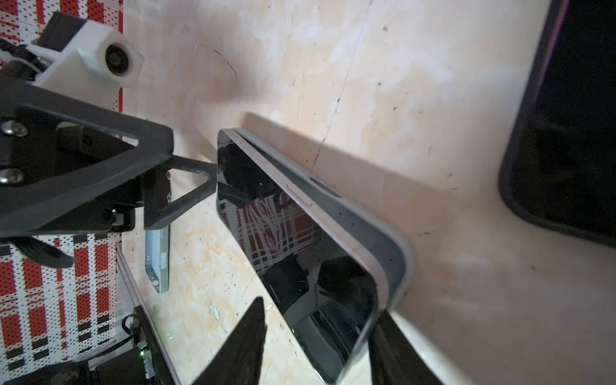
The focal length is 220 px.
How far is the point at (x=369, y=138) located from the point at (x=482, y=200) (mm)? 50 mm
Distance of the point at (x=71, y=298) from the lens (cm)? 50.4 cm
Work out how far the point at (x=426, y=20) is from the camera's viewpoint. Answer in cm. 8.5 cm
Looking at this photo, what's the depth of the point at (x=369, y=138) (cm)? 10.3 cm
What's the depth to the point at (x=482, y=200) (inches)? 3.1 in
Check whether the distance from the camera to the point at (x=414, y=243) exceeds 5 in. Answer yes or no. no
